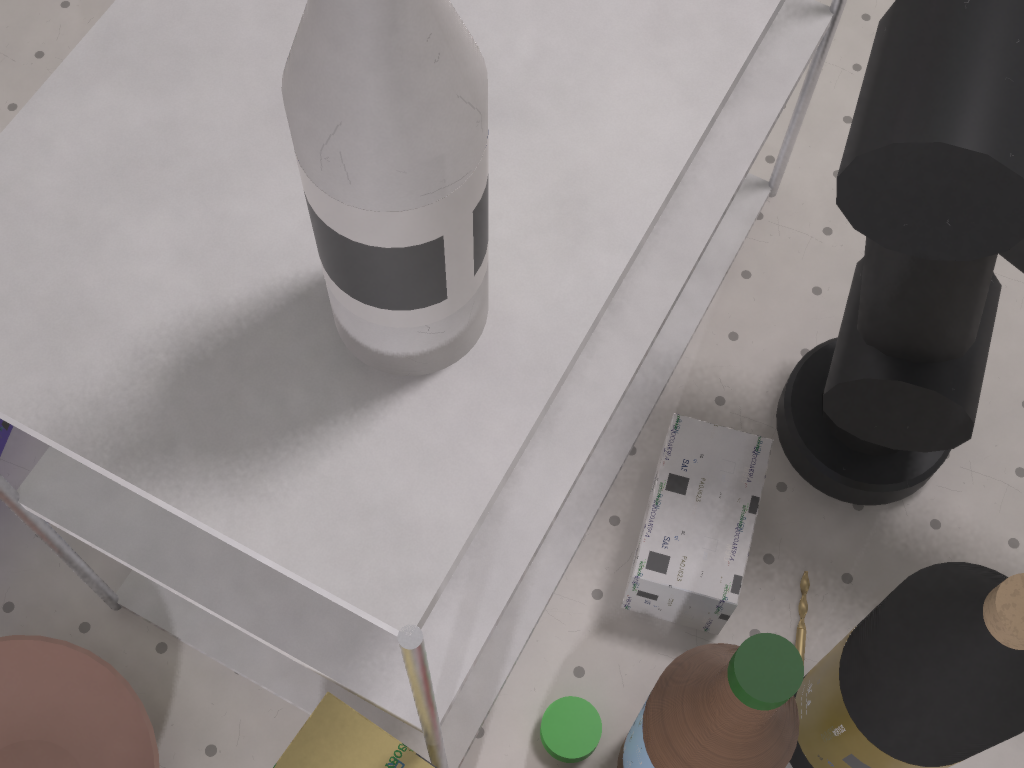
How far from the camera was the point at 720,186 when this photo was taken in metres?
0.76

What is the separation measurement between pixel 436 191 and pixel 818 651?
57.8 centimetres

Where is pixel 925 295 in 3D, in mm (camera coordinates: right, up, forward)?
(221, 47, 692)

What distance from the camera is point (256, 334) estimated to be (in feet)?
1.62

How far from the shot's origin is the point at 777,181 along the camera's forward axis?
98.9 centimetres

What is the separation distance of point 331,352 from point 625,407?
0.45 metres

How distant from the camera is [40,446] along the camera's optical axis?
2.991 ft

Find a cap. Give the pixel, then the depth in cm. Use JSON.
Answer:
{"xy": [570, 729], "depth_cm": 81.7}

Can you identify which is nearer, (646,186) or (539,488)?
(646,186)

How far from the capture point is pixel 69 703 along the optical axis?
32.48 inches

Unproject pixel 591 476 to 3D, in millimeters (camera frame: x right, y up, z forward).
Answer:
(55, -64, 896)

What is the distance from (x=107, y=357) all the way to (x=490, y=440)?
149 mm

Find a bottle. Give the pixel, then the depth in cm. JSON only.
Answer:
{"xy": [721, 709], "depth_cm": 59.4}

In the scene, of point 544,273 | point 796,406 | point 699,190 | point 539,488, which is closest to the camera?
point 544,273

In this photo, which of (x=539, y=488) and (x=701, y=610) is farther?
(x=701, y=610)

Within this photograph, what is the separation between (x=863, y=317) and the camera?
76.4 cm

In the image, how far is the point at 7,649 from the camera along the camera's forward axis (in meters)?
0.81

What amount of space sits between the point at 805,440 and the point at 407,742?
13.13 inches

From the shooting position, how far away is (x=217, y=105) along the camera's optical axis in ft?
1.77
